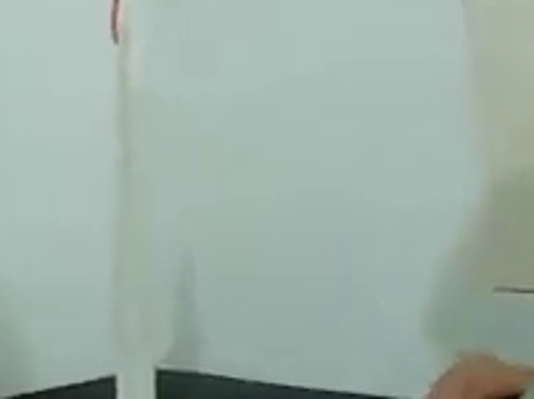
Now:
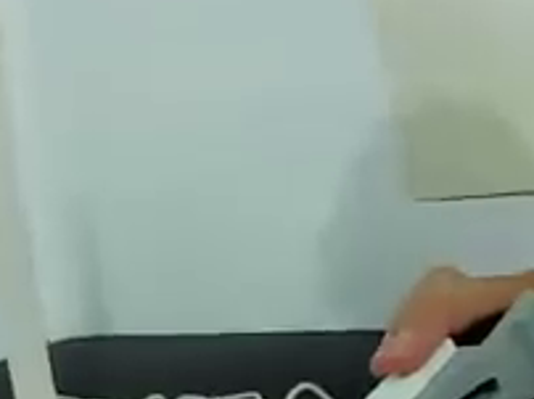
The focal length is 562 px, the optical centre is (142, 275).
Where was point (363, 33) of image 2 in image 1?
[472, 124]
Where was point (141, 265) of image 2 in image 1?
[242, 312]
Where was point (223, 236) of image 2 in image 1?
[321, 296]
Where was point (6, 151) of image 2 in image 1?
[147, 204]
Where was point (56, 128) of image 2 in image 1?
[180, 171]
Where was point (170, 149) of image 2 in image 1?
[284, 208]
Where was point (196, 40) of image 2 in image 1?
[320, 110]
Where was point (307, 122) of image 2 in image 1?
[412, 202]
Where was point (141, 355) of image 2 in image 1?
[230, 395]
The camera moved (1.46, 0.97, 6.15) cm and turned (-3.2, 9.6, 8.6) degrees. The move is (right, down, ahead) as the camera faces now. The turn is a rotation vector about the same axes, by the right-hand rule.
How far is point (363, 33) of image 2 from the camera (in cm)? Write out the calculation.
Same point in image 1: (472, 124)
Lens distortion: too large to triangulate
Depth by eye ≈ 59.6 cm
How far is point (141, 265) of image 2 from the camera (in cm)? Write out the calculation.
Same point in image 1: (242, 312)
Lens distortion: small
Without the rotation = (242, 312) rotated by (3.2, -9.6, -8.6) degrees = (149, 272)
Disparity in x = 149 − 141 = 8 px, too small to triangulate
Depth by eye ≈ 82.9 cm
